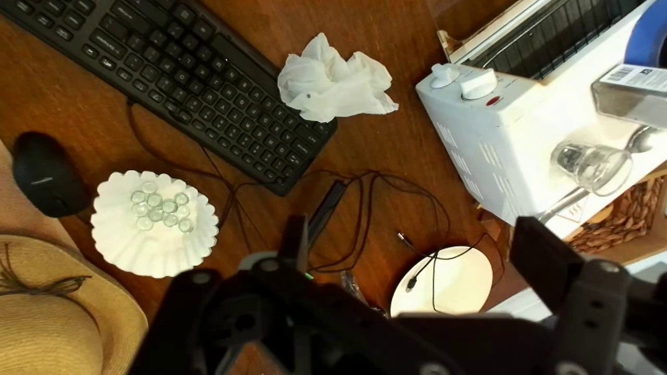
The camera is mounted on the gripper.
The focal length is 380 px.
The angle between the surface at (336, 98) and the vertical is 85°.
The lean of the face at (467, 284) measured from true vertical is 87°.
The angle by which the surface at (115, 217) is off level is 48°.
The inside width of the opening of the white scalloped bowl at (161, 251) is 13.4 centimetres.
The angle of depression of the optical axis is 61°.
